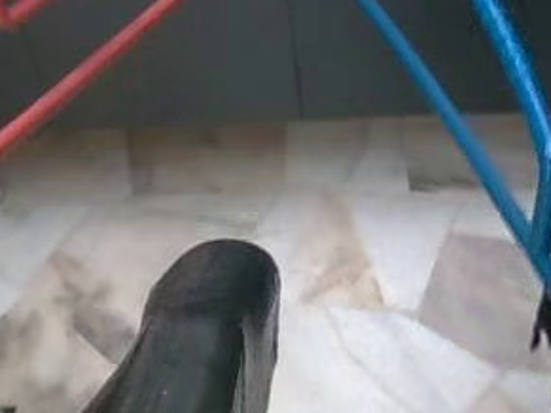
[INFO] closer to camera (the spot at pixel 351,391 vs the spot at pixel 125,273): The spot at pixel 351,391
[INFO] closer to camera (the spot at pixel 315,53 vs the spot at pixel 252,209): The spot at pixel 315,53
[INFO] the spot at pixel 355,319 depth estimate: 106.2 centimetres
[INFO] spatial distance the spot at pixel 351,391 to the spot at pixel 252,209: 41.4 centimetres
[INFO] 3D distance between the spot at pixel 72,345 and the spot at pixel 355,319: 39.5 centimetres
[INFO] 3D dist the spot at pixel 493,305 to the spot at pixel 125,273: 55.6 centimetres
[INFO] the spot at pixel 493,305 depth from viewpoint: 104.3 centimetres
